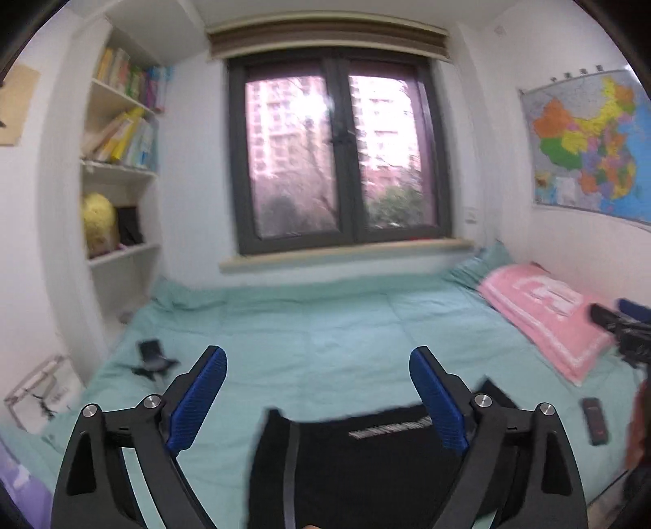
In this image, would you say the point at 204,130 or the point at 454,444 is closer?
the point at 454,444

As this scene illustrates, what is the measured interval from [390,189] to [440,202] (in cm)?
31.3

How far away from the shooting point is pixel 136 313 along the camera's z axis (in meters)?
1.093

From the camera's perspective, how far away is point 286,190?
1.308m

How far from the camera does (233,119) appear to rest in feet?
3.626

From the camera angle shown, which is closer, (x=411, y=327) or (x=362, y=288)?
(x=411, y=327)

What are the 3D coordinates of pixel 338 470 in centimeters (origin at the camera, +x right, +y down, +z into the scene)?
(3.6, 38.6, 40.0)

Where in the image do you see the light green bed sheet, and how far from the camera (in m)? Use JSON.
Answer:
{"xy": [317, 338], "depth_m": 1.001}

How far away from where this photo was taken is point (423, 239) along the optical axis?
54.84 inches

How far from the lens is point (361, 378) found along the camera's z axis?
2.474ft

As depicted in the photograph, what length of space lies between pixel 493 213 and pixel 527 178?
0.311 metres

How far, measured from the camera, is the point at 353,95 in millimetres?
1157

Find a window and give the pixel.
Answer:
[342, 154]

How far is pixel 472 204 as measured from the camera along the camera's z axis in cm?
122.7

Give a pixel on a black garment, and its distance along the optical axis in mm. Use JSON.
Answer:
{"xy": [358, 468], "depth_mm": 403}

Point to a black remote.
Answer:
(594, 419)

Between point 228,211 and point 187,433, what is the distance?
51.36 inches

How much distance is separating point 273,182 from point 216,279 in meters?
0.614

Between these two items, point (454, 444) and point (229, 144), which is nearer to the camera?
point (454, 444)

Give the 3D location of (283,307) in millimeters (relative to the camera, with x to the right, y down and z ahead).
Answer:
(-186, 141, 1240)

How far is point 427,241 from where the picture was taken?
134.0 cm
